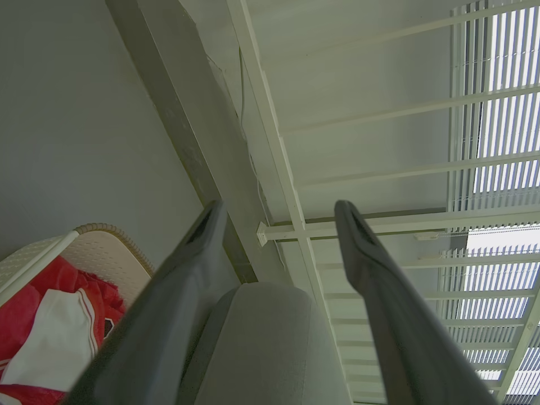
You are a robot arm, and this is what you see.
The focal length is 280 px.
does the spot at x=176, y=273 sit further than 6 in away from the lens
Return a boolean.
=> False
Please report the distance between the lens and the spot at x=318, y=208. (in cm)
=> About 115.0 cm.
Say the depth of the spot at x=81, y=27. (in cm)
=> About 50.3 cm.
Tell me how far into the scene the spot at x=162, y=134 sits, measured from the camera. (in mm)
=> About 704 mm.
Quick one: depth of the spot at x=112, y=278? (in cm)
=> About 44.8 cm.
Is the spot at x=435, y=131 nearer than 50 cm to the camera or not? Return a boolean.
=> False
